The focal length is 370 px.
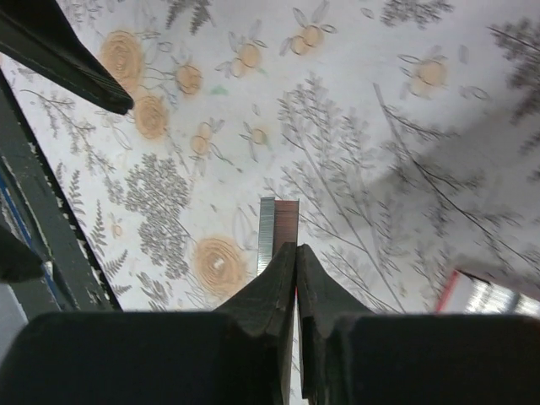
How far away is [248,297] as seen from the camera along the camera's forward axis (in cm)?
8.9

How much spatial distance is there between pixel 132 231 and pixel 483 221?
0.225 metres

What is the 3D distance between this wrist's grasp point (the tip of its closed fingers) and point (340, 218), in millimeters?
50

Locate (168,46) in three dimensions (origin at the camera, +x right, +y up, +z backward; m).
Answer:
(-0.060, 0.093, -0.224)

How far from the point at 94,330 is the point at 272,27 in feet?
0.611

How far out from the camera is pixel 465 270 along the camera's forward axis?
0.534 ft

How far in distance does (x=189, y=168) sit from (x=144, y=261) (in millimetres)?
83

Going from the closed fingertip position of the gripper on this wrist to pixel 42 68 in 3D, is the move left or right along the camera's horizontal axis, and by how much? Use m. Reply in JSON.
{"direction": "left", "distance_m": 0.071}

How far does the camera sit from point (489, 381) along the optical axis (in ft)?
0.092

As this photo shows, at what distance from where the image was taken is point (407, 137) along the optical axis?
166 mm

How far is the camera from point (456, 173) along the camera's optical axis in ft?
0.518

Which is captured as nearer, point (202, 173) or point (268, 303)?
point (268, 303)

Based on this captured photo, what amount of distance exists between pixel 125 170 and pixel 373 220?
0.575 ft

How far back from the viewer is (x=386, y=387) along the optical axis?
2.9 centimetres

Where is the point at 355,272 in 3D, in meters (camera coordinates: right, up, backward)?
(0.046, -0.037, -0.190)

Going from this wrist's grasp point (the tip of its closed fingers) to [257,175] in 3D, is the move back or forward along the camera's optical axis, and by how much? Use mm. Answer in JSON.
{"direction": "forward", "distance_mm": 61}

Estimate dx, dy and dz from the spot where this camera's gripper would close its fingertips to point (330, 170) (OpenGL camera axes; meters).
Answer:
(0.021, 0.037, -0.039)

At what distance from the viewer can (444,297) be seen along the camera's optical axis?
0.169m

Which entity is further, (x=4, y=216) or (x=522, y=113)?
(x=4, y=216)

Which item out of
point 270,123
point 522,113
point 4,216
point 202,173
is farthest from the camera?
point 4,216

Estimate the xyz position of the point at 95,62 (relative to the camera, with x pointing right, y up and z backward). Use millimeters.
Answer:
(-51, 41, -111)

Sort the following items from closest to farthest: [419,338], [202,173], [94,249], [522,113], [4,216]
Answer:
[419,338] → [522,113] → [202,173] → [94,249] → [4,216]

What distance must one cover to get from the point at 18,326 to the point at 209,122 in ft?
1.008

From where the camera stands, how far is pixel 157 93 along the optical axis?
235 mm

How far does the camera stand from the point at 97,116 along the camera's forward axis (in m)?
0.266

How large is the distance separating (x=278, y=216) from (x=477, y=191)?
0.293 ft
